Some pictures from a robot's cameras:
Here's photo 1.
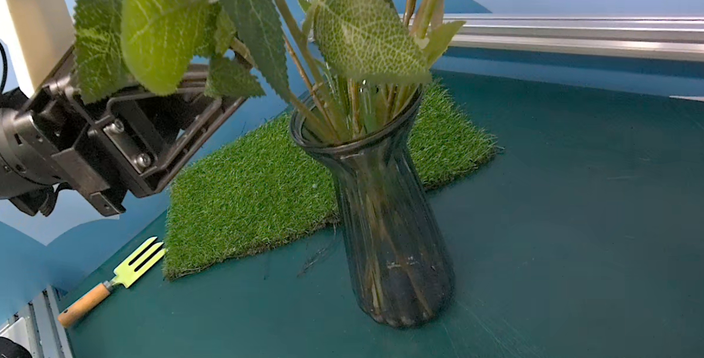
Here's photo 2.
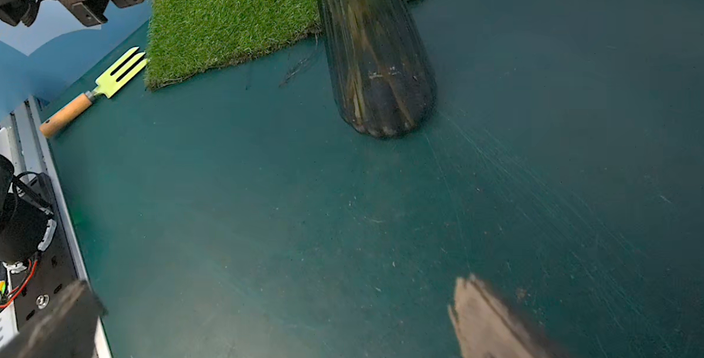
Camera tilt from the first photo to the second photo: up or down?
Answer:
Down.
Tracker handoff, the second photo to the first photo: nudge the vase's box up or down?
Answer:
Down.
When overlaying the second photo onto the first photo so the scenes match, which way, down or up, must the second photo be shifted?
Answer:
Down.
